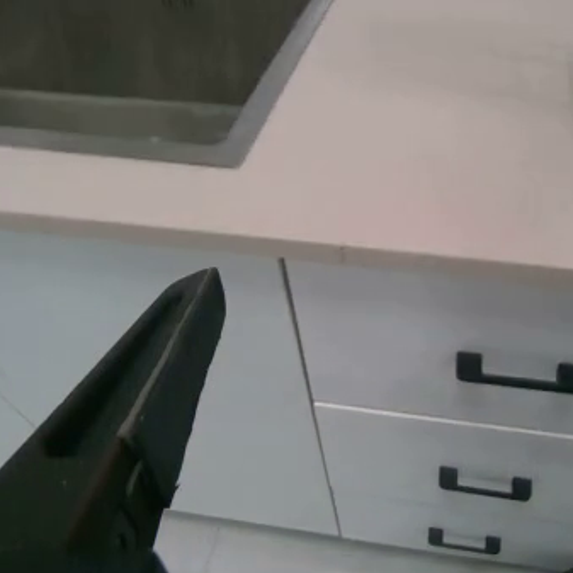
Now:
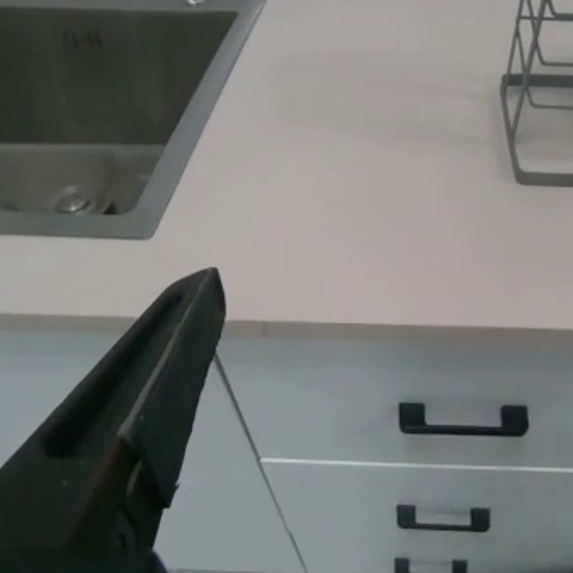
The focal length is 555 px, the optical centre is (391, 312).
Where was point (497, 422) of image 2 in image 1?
[553, 378]
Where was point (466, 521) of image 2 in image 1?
[508, 489]
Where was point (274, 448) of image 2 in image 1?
[328, 391]
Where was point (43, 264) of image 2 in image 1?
[141, 183]
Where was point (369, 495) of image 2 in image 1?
[414, 453]
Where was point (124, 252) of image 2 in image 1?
[215, 178]
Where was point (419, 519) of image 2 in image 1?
[460, 482]
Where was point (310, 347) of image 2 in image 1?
[380, 282]
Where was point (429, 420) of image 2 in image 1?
[486, 371]
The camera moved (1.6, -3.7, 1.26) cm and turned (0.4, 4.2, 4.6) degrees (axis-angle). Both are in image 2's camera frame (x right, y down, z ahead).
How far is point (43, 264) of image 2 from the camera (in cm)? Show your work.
Match in image 1: (141, 183)
Lens distortion: small
Without the rotation = (141, 183) rotated by (-0.4, -4.2, -4.6) degrees = (81, 205)
Shift in y = 205 - 264 = -59 px
Pixels from centre = 205 - 312 = -107 px
Depth = (focal length · move down - pixels from centre · move ahead) / shift = (555 · (-3.7) - (-107) · 1.26) / (-59) = (-2053.5 - (-134.82)) / (-59) = -1918.68 / (-59) = 32.5 cm
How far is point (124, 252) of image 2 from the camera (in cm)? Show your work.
Match in image 1: (215, 178)
Lens distortion: small
Without the rotation = (215, 178) rotated by (-0.4, -4.2, -4.6) degrees = (159, 195)
Shift in y = 195 - 252 = -57 px
Pixels from centre = 195 - 312 = -117 px
Depth = (focal length · move down - pixels from centre · move ahead) / shift = (555 · (-3.7) - (-117) · 1.26) / (-57) = (-2053.5 - (-147.42)) / (-57) = -1906.08 / (-57) = 33.4 cm
